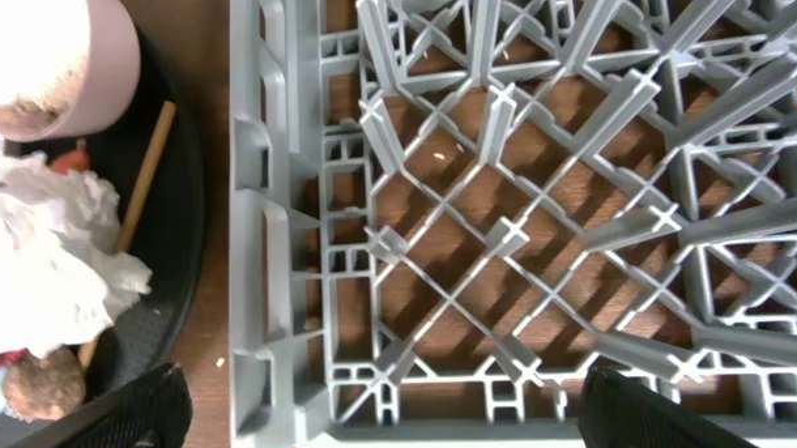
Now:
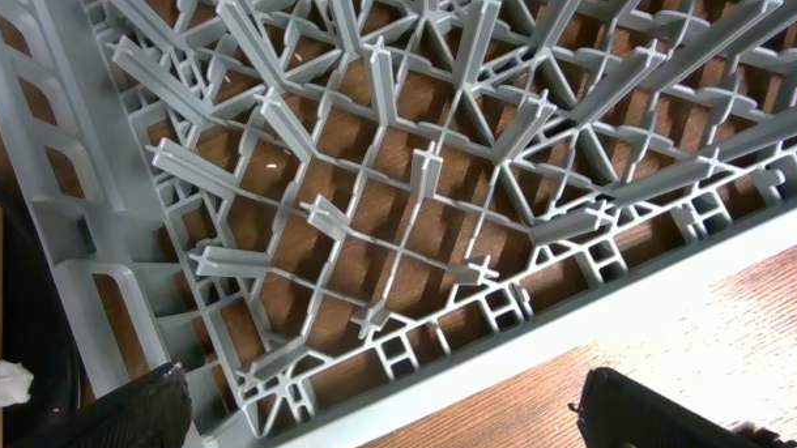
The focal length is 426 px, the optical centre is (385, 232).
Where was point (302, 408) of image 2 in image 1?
[387, 411]
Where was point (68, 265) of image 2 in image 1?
[249, 194]
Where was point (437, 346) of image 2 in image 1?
[547, 406]
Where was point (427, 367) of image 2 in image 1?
[534, 425]
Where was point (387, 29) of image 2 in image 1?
[616, 56]
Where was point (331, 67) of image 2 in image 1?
[539, 76]
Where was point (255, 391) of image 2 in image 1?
[346, 374]
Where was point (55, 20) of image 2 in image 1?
out of view
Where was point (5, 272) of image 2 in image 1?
[158, 168]
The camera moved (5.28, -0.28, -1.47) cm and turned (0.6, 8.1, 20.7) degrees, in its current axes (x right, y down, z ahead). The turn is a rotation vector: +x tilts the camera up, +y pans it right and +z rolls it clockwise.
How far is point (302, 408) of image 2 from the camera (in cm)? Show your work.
Match in image 1: (387, 411)
Lens distortion: small
With the camera's turn undone = (387, 411) rotated by (-0.6, -8.1, -20.7) degrees = (392, 414)
Shift in x = 392 - 302 = 90 px
Pixels from centre = 392 - 385 = 7 px
Depth = (focal length × move right - pixels from centre × move ahead) / shift = (426 × 5.28 - 7 × (-1.47)) / 90 = (2249.28 - (-10.29)) / 90 = 2259.57 / 90 = 25.1 cm
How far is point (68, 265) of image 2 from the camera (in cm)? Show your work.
Match in image 1: (249, 194)
Lens distortion: small
With the camera's turn undone = (249, 194) rotated by (-0.6, -8.1, -20.7) degrees = (176, 261)
Shift in x = 176 - 68 = 108 px
Pixels from centre = 176 - 385 = -209 px
Depth = (focal length × move right - pixels from centre × move ahead) / shift = (426 × 5.28 - (-209) × (-1.47)) / 108 = (2249.28 - 307.23) / 108 = 1942.05 / 108 = 18.0 cm
